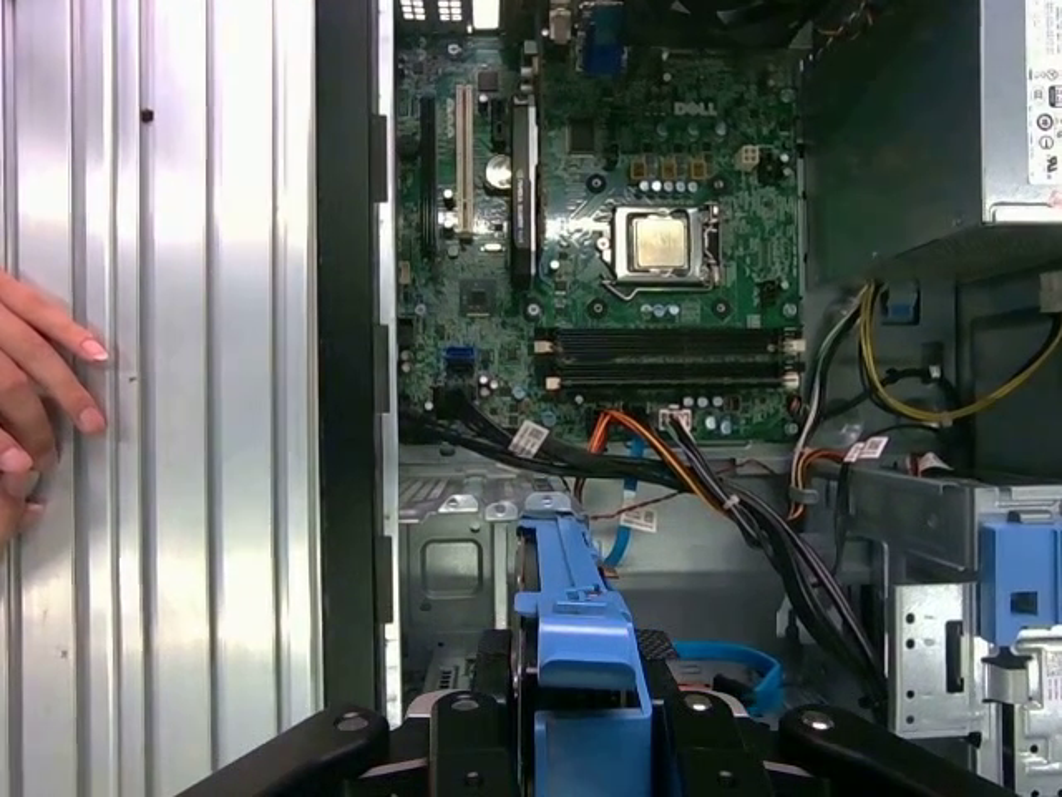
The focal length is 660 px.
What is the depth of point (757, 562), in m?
0.42
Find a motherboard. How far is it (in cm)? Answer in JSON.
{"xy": [599, 241], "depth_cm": 39.4}
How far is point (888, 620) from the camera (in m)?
0.26
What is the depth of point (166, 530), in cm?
39.9
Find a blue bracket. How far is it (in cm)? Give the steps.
Location: (591, 754)
Edges: (538, 662), (638, 650)
Span in pixels = sqrt((638 - 538)**2 + (662 - 650)**2) = 101 px
True span ~ 1.7 cm
Distance from the camera = focal length * true span / span in pixels = 660 * 1.7 / 101 = 11.1 cm
